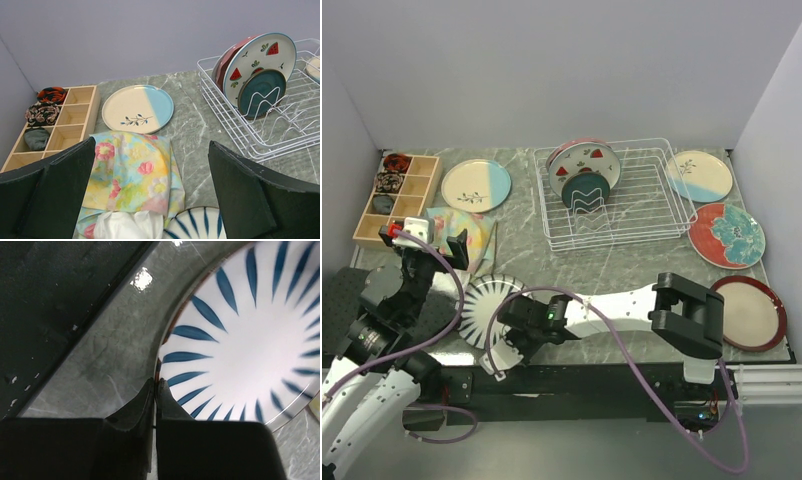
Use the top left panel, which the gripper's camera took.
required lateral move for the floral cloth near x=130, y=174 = left
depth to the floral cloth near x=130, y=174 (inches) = 15.8
